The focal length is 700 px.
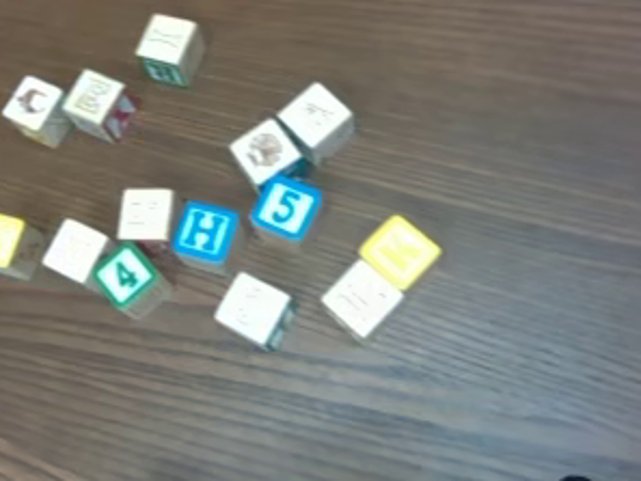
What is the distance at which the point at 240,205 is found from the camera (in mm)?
417

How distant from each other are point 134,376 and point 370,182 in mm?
176

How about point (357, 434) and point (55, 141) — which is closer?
point (357, 434)

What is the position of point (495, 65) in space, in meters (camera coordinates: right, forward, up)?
(0.100, 0.432, 0.102)

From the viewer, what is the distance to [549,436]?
364 millimetres

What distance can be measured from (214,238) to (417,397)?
0.136m

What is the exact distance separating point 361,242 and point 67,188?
188mm

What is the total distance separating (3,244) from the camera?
0.388 metres

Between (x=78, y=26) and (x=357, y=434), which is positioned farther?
(x=78, y=26)

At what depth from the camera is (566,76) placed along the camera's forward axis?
16.76 inches

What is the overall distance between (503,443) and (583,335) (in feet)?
0.225

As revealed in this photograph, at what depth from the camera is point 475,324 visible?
1.261ft

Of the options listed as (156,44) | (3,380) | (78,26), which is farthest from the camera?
(78,26)

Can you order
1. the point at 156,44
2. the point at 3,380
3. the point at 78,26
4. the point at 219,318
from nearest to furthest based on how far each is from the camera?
the point at 219,318, the point at 3,380, the point at 156,44, the point at 78,26

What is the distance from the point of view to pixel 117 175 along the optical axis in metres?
0.431

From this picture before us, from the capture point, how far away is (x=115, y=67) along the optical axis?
457mm

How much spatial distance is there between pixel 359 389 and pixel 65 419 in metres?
0.167

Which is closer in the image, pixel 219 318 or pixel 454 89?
pixel 219 318

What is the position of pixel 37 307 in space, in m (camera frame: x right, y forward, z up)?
(-0.173, 0.407, -0.041)

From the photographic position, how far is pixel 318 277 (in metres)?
0.399

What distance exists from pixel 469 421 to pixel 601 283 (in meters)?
0.099

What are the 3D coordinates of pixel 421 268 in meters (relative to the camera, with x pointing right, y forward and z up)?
(0.049, 0.363, -0.014)

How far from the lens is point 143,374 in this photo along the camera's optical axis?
38.9cm
